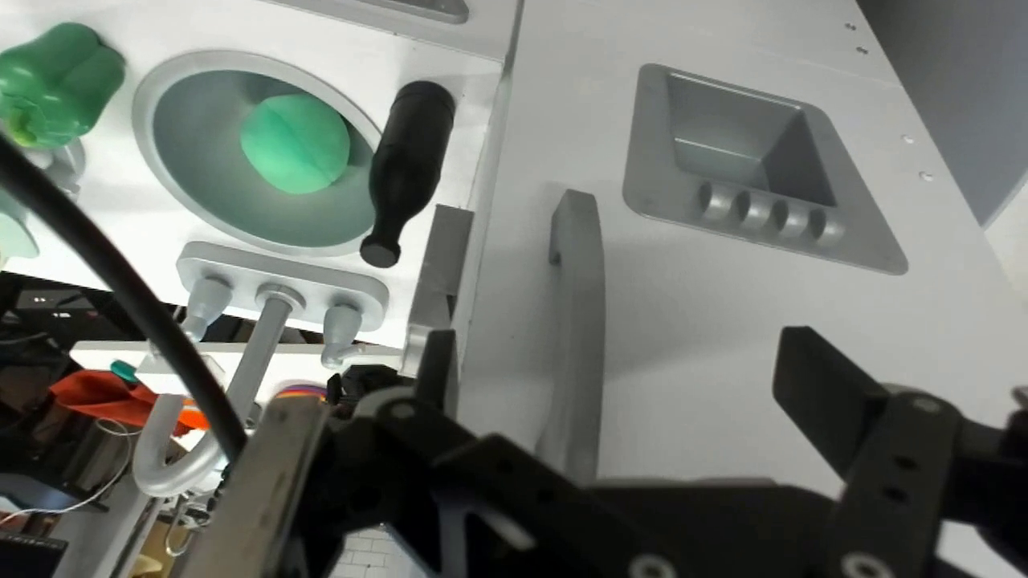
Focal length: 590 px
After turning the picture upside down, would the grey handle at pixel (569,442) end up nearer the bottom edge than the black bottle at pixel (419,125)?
no
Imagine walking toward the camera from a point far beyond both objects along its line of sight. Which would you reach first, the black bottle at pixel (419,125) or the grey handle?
the black bottle
